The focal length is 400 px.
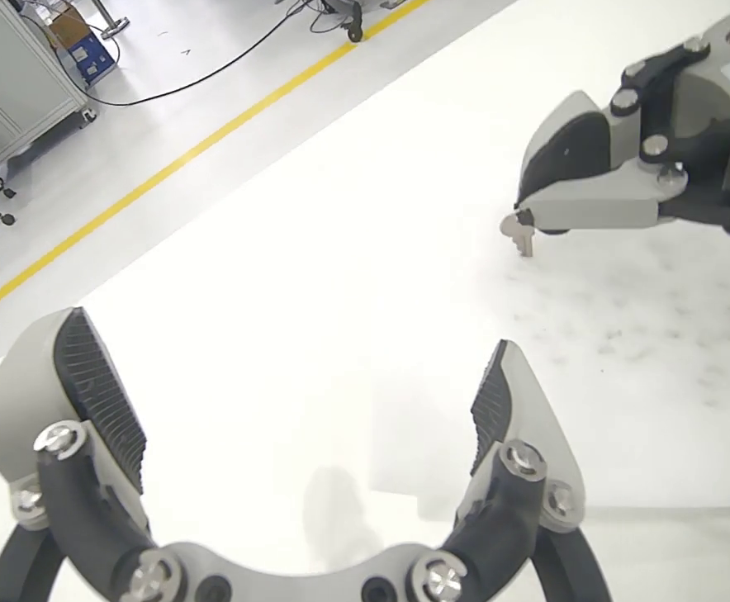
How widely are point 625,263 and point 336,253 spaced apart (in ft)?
0.646

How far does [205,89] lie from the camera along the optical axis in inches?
85.19

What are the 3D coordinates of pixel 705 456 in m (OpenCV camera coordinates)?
(0.171, 0.078, 0.208)

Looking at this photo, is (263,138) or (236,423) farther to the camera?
(263,138)

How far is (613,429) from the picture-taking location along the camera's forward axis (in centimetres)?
22.3

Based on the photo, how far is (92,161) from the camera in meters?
2.101

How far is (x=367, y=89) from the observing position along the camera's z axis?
1716 millimetres

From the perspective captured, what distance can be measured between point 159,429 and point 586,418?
0.931 ft

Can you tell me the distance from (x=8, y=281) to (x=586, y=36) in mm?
2378

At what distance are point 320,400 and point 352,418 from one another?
0.085ft

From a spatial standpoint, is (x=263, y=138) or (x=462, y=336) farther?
(x=263, y=138)

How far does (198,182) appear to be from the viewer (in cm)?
169.1

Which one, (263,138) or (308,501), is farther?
(263,138)

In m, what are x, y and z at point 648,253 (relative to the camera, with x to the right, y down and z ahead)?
(0.177, -0.030, 0.271)

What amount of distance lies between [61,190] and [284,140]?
1432 mm

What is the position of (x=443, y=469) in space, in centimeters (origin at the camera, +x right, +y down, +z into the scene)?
(4.5, 9.7, 22.9)

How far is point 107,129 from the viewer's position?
7.441ft

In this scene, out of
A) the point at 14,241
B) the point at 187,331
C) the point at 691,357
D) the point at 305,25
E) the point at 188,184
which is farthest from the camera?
the point at 305,25

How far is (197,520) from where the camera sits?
9.34 inches

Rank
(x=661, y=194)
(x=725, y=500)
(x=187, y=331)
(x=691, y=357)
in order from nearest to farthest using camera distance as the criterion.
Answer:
(x=661, y=194) < (x=725, y=500) < (x=691, y=357) < (x=187, y=331)

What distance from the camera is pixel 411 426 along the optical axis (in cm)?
24.5

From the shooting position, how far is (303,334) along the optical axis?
29.6 cm

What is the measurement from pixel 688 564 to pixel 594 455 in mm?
61
